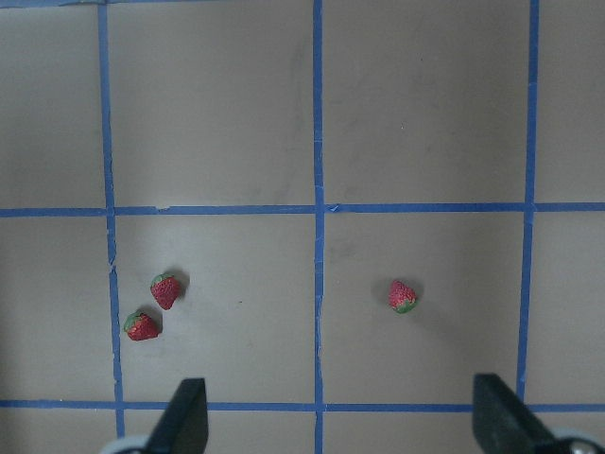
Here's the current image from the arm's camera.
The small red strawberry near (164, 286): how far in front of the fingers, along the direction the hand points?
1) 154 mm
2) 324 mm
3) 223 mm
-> 2
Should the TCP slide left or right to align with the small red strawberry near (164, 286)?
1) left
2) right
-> 1
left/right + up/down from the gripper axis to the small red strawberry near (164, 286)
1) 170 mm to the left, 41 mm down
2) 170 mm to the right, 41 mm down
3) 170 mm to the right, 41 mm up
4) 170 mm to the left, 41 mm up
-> 1
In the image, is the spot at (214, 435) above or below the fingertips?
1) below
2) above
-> 1
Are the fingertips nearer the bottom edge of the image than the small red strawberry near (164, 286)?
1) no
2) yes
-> 2
